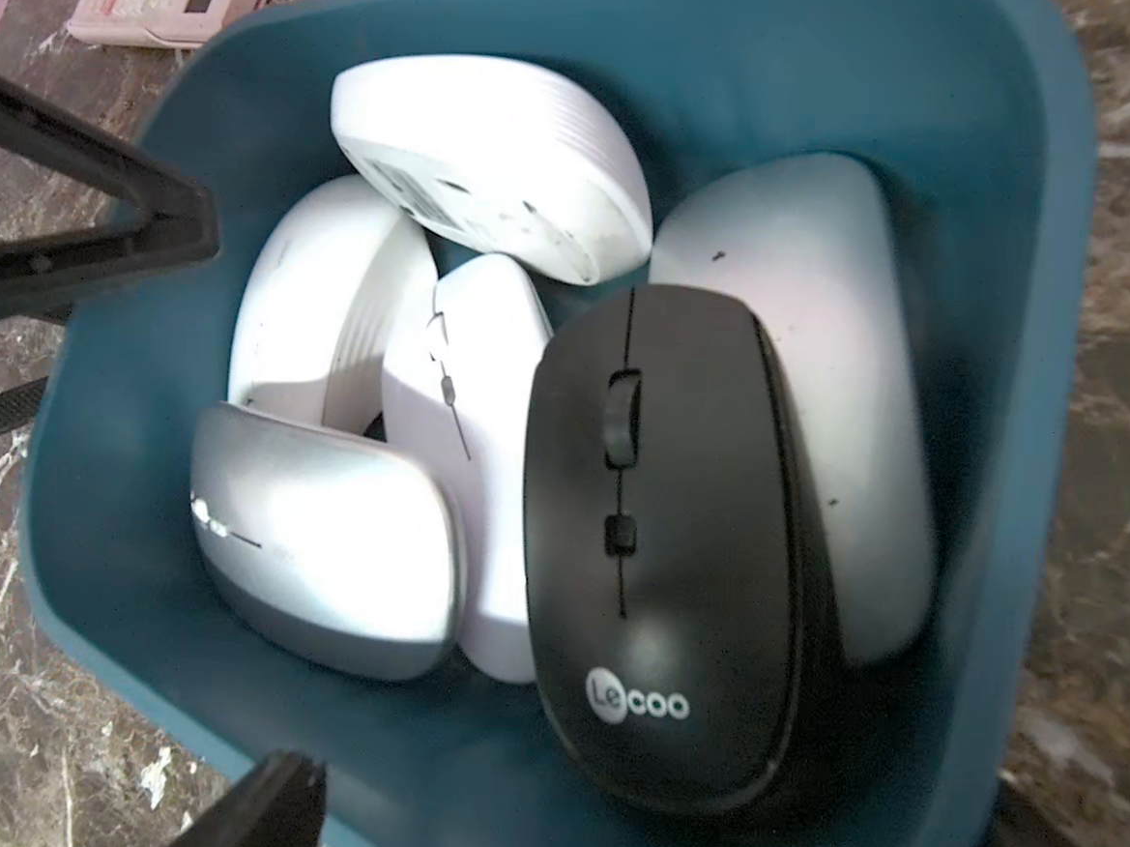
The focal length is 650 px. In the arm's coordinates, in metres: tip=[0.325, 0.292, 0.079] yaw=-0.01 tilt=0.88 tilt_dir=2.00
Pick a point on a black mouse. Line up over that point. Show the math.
Black mouse: pixel (675, 546)
Going straight down, the gripper lands at: (736, 735)
Error right in the picture ≈ 0.008 m (as if seen from straight overhead; perspective puts the point's pixel left of the landing spot)
Error up in the picture ≈ 0.033 m
Picture right, in the arm's axes = (cos(yaw), sin(yaw)) = (cos(-0.01), sin(-0.01)) = (1.000, -0.010)
Picture up, in the arm's axes = (-sin(yaw), cos(yaw)) = (0.010, 1.000)
Move = error right · picture right + error up · picture up = 0.008 · (1.000, -0.010) + 0.033 · (0.010, 1.000) = (0.008, 0.033) m
Target = tip + move = (0.325, 0.292) + (0.008, 0.033) = (0.333, 0.325) m
Distance to move = √(0.008² + 0.033²) = 0.034 m
Lined up before moving (within 0.02 m)? 0.034 ≥ 0.02, so no
